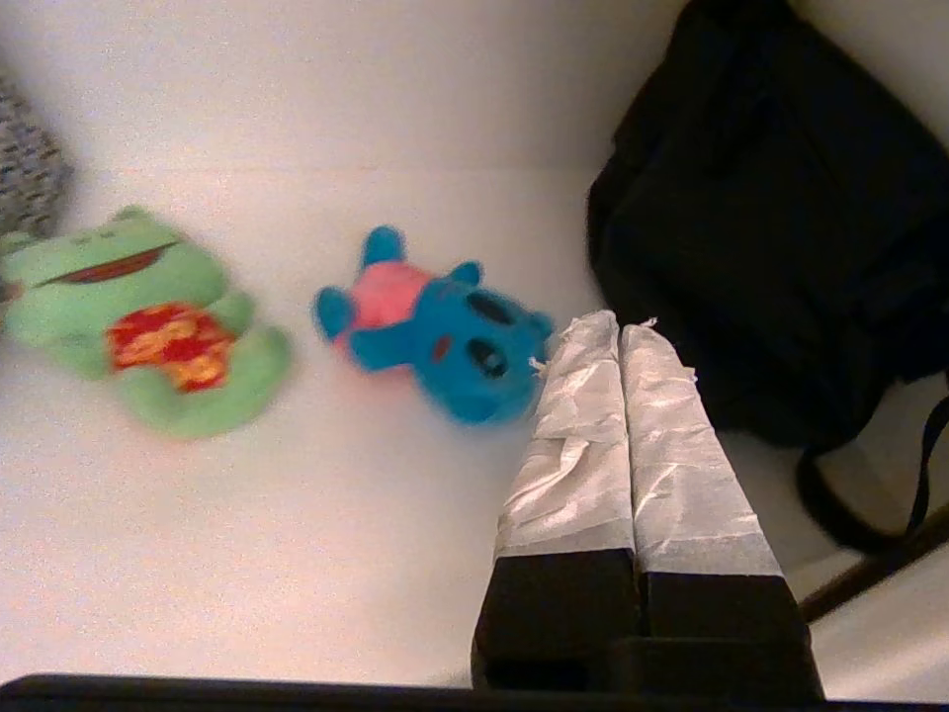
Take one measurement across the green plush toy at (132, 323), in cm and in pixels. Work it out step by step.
Physical size ≈ 11.2 cm
Opposite edges: (97, 378), (186, 241)
Size in the image = √((186 − 97)² + (378 − 241)²) = 163 px
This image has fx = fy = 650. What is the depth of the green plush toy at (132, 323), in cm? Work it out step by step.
Distance = focal length × physical size / size in the image = 650 × 11.2 / 163 = 44.7 cm
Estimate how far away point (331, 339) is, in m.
0.483
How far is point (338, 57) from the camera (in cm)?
55.3
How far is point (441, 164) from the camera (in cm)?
65.5
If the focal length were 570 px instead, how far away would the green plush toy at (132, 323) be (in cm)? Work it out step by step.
Distance = focal length × physical size / size in the image = 570 × 11.2 / 163 = 39.2 cm
